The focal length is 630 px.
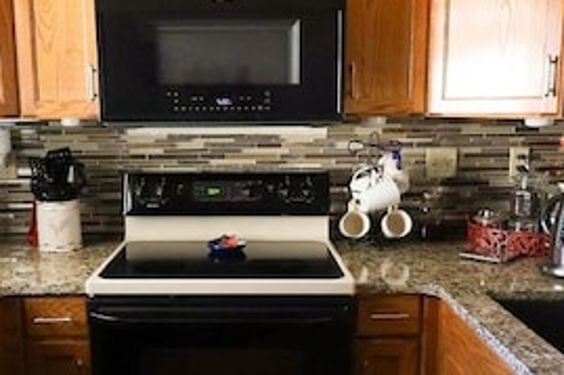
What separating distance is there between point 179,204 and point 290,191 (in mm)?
380

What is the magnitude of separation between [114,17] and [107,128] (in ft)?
1.73

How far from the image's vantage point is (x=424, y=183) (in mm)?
2308

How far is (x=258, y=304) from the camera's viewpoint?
1.69 meters

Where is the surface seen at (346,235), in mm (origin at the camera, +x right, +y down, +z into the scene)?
(213, 166, 2164)

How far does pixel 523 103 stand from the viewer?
1854mm

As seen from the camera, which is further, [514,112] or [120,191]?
[120,191]

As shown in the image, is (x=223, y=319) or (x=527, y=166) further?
(x=527, y=166)

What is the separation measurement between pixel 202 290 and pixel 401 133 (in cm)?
99

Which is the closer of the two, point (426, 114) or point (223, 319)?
point (223, 319)

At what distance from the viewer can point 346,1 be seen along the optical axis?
1.86m

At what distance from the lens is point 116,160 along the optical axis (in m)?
2.21

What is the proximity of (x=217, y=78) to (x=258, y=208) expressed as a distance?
1.68 ft

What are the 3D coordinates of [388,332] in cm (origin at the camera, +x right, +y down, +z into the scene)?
(29, 41, 180)

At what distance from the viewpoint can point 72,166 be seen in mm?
2058

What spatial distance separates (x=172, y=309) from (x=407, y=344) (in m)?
0.67

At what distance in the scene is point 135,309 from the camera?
1.66m

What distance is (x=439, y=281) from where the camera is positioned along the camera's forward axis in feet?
5.82

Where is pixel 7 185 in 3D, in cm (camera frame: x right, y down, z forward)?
(-100, -1, 220)

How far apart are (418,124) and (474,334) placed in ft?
3.05

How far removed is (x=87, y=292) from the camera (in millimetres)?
1684
